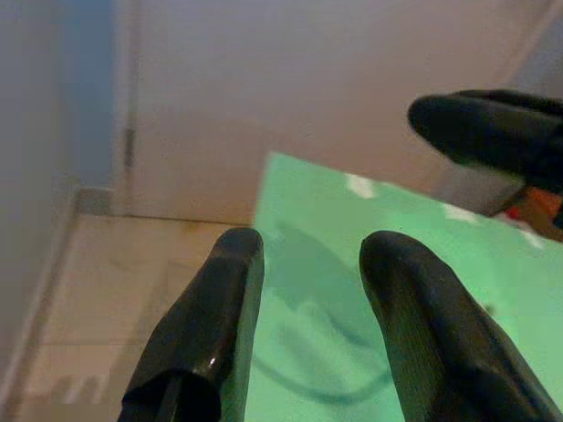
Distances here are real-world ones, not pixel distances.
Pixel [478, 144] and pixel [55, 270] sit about 0.901m from each other.
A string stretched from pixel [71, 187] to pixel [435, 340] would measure 0.960m.
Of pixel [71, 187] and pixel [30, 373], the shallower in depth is pixel [30, 373].
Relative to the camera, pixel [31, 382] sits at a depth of 0.675m.
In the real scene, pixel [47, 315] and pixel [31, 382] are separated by 0.138m, point to point.
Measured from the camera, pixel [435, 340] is 0.062m away.
